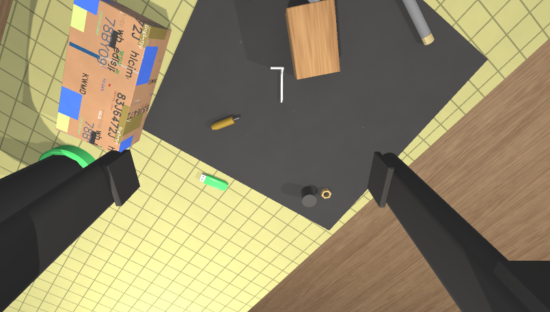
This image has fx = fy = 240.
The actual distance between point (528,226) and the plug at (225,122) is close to 2030 millimeters.
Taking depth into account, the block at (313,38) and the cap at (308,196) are 247 millimeters apart.
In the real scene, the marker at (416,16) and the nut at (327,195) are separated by 302 millimeters, point to point.
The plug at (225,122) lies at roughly 373 millimeters from the camera.
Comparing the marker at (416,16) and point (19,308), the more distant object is point (19,308).
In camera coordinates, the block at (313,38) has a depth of 286 millimeters.
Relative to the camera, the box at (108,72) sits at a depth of 300 millimeters.
